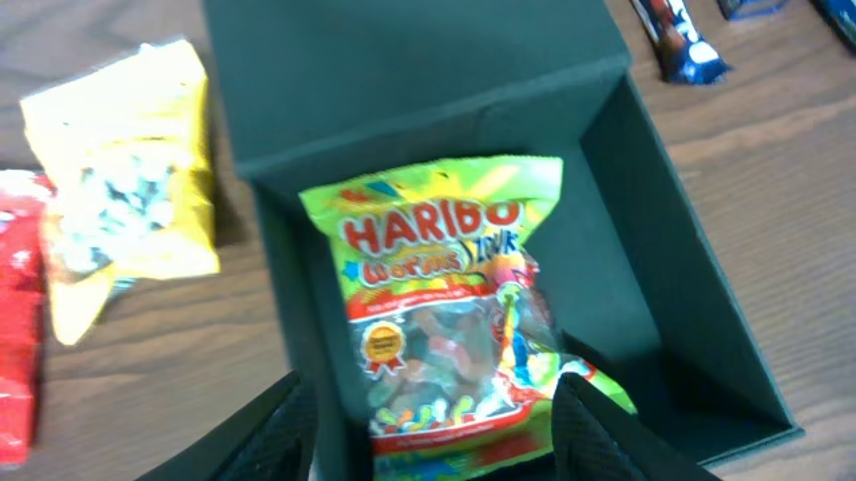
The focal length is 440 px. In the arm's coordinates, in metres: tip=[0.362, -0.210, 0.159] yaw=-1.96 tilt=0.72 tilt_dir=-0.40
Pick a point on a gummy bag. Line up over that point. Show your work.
Gummy bag: at (442, 321)
Spot straight below the gripper: (426, 372)
Gap right in the image ≈ 0.008 m
Gap up in the image ≈ 0.028 m
Image right, in the arm's axes = (cos(yaw), sin(yaw)) = (cos(-1.96), sin(-1.96)) = (-0.379, -0.925)
Image up, in the arm's axes = (-sin(yaw), cos(yaw)) = (0.925, -0.379)
Move = gap right · image right + gap up · image up = 0.008 · (-0.379, -0.925) + 0.028 · (0.925, -0.379) = (0.023, -0.018) m
Goal = tip + move = (0.362, -0.210) + (0.023, -0.018) = (0.385, -0.228) m
Distance to move = √(0.023² + (-0.018)²) = 0.029 m
Lined up before moving (within 0.02 m)? 0.029 ≥ 0.02, so no
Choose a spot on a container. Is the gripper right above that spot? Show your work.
Container: at (670, 267)
Spot straight below the gripper: (426, 372)
Gap right in the image ≈ 0.127 m
Gap up in the image ≈ 0.055 m
Image right, in the arm's axes = (cos(yaw), sin(yaw)) = (cos(-1.96), sin(-1.96)) = (-0.379, -0.925)
Image up, in the arm's axes = (-sin(yaw), cos(yaw)) = (0.925, -0.379)
Move = gap right · image right + gap up · image up = 0.127 · (-0.379, -0.925) + 0.055 · (0.925, -0.379) = (0.003, -0.138) m
Goal = tip + move = (0.362, -0.210) + (0.003, -0.138) = (0.365, -0.348) m
Distance to move = √(0.003² + (-0.138)²) = 0.138 m
Lined up (within 0.02 m)? 0.138 ≥ 0.02, so no
